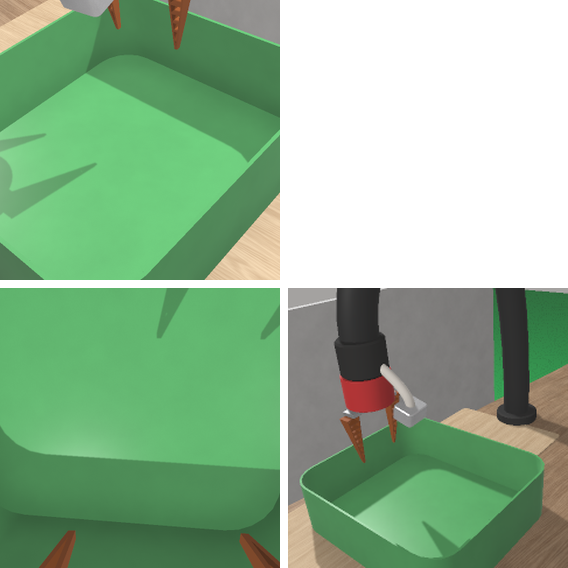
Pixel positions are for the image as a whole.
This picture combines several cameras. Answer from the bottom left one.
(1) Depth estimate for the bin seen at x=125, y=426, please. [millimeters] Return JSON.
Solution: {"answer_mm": 182}
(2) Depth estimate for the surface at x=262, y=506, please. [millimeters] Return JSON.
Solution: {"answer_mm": 205}
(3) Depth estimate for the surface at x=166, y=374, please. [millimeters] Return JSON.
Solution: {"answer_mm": 170}
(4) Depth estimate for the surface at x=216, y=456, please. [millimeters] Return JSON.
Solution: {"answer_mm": 190}
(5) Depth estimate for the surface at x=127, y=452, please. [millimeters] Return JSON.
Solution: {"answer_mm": 189}
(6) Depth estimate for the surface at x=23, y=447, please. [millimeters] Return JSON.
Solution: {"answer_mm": 187}
